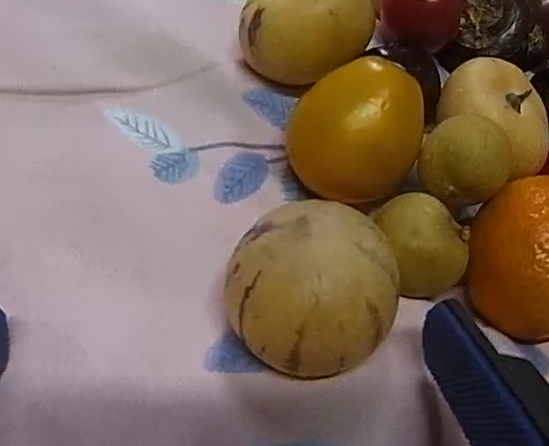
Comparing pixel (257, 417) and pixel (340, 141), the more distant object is pixel (340, 141).
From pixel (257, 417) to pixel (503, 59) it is 15.4 cm.
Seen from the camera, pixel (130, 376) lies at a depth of 11.1 cm.
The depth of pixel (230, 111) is 16.2 cm.
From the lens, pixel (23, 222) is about 12.8 cm away.
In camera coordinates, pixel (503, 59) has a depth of 17.7 cm.
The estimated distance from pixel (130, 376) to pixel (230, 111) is 8.9 cm.
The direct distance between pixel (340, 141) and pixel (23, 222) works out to 8.8 cm.
